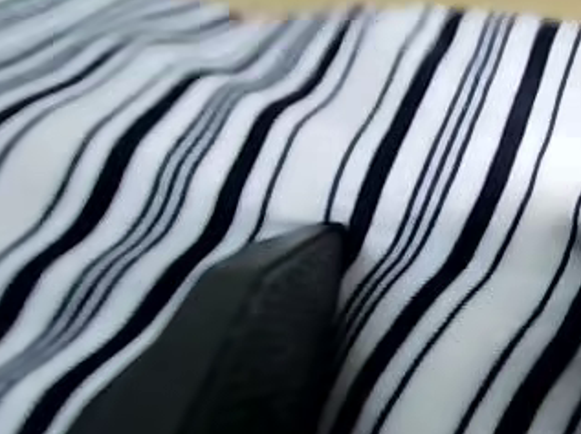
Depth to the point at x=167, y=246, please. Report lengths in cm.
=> About 10.9 centimeters from the camera.
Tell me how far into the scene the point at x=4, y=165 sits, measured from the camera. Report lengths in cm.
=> About 12.0 centimeters.
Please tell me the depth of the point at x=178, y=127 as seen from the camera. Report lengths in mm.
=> Close to 121 millimeters.
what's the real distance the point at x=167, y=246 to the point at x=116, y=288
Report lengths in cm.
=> Around 1.1 centimeters.
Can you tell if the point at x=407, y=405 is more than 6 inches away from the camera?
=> no
